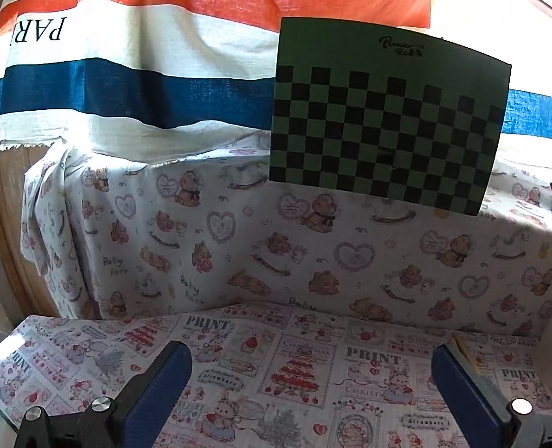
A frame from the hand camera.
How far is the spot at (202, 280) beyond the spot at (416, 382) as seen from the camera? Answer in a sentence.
The distance from the camera to the spot at (202, 280) minus the distance to the spot at (416, 382) comes out to 97 mm.
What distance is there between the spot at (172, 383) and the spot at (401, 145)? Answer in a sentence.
The spot at (172, 383) and the spot at (401, 145) sit about 199 mm from each other.
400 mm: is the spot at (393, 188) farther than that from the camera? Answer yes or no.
no
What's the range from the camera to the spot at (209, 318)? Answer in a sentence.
The camera sees the spot at (209, 318) at a depth of 290 mm.
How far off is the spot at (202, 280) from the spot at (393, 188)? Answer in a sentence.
The spot at (393, 188) and the spot at (202, 280) are 214 mm apart.
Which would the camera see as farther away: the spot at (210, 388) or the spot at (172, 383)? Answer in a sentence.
Ranking the spot at (210, 388) and the spot at (172, 383) by depth, the farther comes out as the spot at (210, 388).
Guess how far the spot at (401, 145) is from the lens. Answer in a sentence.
Along the camera's viewing axis, the spot at (401, 145) is 187 mm out.
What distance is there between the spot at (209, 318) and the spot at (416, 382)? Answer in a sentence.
A straight line from the spot at (209, 318) to the spot at (416, 382) would be 220 mm long.
